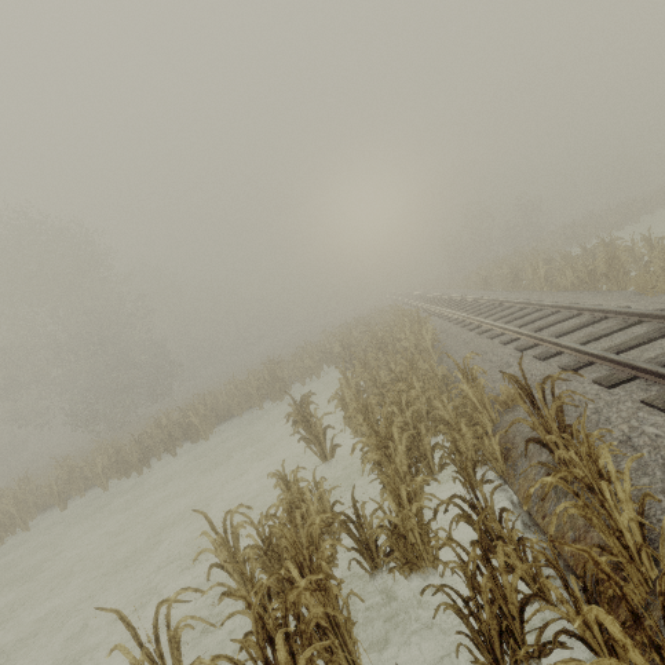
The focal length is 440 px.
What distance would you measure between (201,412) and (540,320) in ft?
46.8

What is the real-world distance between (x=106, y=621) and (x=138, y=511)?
6.28m

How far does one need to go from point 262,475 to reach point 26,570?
757 centimetres

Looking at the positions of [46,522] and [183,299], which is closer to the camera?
[46,522]

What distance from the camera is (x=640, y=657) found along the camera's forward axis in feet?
7.74

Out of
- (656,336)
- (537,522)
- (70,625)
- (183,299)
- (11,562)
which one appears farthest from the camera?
(183,299)

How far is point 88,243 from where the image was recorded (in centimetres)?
3471

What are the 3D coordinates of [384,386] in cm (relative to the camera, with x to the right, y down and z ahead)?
(138, 145, 1188)

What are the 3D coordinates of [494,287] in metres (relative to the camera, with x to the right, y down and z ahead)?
(10.22, -2.87, 28.30)

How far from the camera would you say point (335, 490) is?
31.3 feet

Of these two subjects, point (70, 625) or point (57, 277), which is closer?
point (70, 625)

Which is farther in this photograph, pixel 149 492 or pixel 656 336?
pixel 149 492

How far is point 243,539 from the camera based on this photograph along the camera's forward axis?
9.02 metres

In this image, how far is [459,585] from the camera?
5.48 meters

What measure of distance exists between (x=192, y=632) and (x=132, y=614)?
1.95m

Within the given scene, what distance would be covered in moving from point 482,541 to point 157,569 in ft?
26.5

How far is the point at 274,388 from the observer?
21.3 meters

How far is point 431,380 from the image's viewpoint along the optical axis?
10791 millimetres

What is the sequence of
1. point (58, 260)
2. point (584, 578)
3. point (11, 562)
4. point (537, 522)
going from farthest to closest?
1. point (58, 260)
2. point (11, 562)
3. point (537, 522)
4. point (584, 578)
